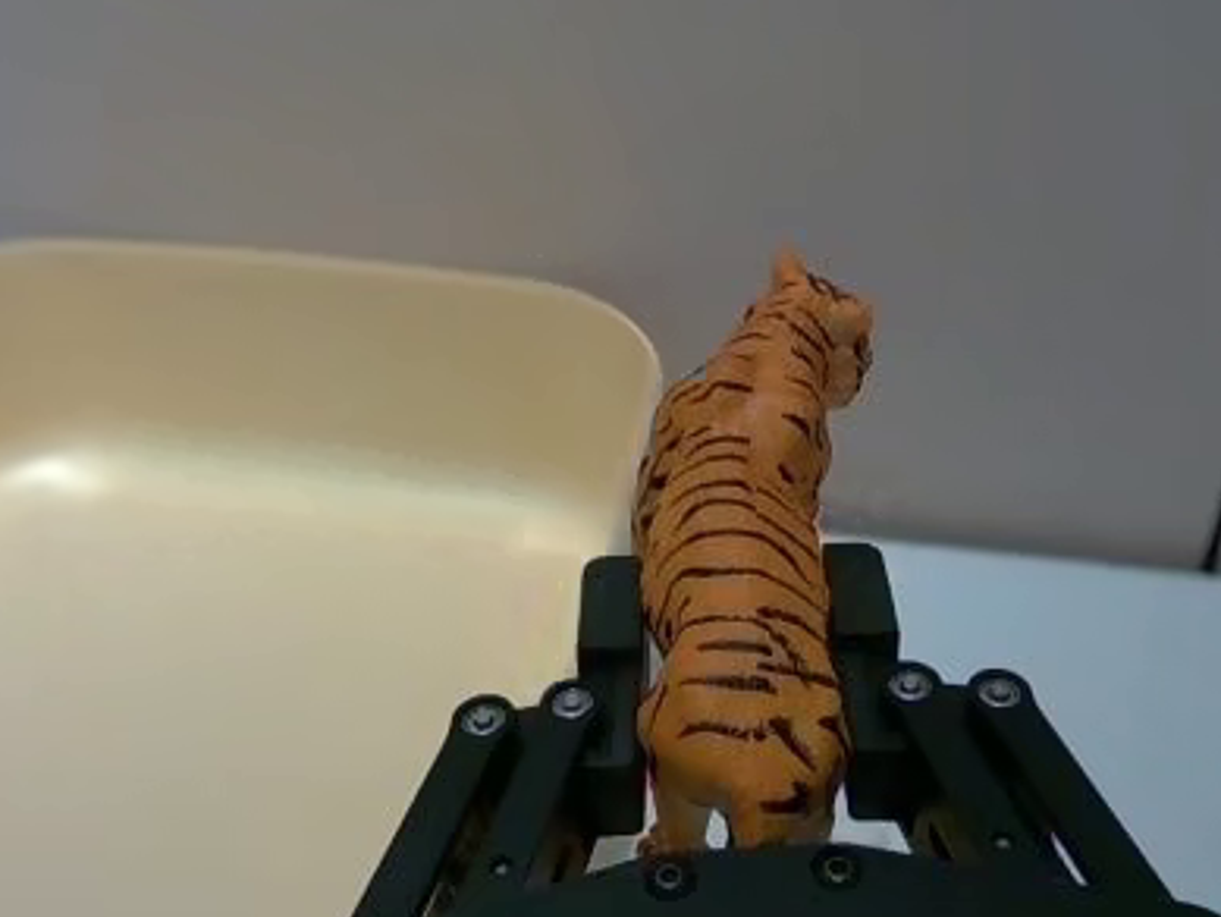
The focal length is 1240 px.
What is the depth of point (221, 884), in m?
0.293
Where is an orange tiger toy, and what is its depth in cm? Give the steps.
Position in the image: (754, 491)
Opposite edges: (633, 547), (825, 559)
Apparent span = sqrt((825 - 633)^2 + (559 - 547)^2) = 192 px
Real span: about 2.5 cm
Depth = focal length * real span / apparent span = 1240 * 2.5 / 192 = 16.1 cm
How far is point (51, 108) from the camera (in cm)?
37.1
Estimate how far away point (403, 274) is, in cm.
37.4
